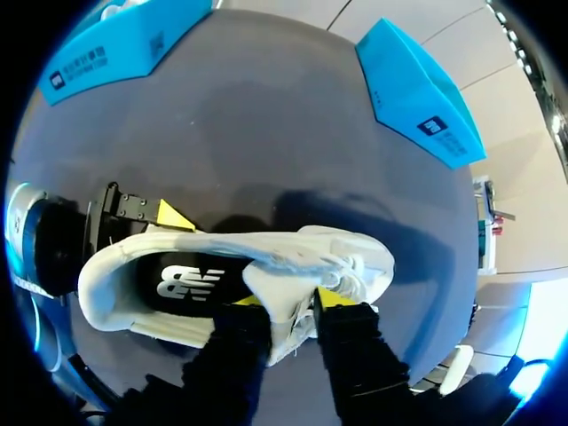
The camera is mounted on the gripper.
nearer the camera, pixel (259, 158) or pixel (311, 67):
pixel (259, 158)
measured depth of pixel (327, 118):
253 mm
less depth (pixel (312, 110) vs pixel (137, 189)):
pixel (137, 189)
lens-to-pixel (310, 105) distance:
245 mm
